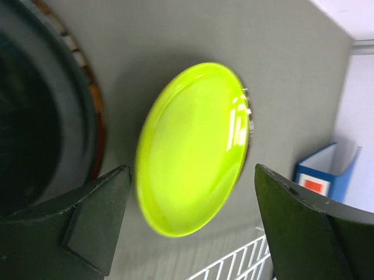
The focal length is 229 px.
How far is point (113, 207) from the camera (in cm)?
11.8
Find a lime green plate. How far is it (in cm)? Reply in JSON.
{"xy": [193, 152], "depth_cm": 21.8}
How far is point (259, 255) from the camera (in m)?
0.428
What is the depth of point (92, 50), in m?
0.138
